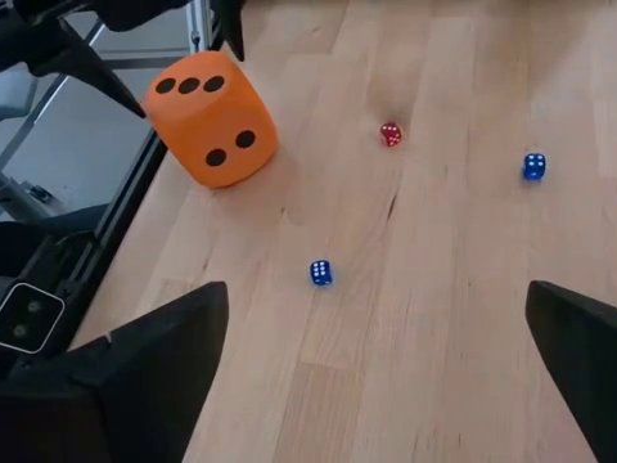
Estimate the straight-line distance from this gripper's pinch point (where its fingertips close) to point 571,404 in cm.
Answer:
4.8

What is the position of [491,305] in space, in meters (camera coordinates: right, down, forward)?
(0.118, 0.048, 0.260)

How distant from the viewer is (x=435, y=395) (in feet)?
0.800

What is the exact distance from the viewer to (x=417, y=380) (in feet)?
0.823

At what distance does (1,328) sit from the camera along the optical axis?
0.303 metres

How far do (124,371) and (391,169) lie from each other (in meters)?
0.296

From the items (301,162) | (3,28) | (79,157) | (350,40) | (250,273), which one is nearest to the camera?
(3,28)

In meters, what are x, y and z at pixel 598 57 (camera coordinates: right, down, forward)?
(0.249, -0.150, 0.337)

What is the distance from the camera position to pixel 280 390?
0.272 metres

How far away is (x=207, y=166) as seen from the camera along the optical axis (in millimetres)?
344

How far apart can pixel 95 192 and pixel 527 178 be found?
4.932ft

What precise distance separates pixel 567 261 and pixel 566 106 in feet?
0.465

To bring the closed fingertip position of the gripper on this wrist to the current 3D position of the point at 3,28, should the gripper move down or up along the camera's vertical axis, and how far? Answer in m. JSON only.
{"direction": "up", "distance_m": 0.120}

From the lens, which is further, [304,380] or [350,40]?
[350,40]

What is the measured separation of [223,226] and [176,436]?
0.276 metres

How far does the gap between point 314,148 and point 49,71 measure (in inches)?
7.83

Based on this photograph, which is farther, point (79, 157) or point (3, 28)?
point (79, 157)

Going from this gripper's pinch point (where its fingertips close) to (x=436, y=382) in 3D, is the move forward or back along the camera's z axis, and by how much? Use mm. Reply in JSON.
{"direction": "forward", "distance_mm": 139}

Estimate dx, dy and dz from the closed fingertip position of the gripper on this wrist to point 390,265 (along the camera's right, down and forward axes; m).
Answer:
(0.038, 0.006, 0.186)

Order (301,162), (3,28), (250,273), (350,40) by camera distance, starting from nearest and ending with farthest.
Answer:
(3,28) → (250,273) → (301,162) → (350,40)

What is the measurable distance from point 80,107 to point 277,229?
71.26 inches

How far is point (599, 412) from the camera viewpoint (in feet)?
0.255

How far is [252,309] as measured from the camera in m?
0.308

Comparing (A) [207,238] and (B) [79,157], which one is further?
(B) [79,157]

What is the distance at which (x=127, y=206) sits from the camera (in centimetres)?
39.3

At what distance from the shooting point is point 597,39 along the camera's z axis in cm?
34.7

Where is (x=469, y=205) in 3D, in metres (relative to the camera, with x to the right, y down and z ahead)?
(0.120, -0.020, 0.301)
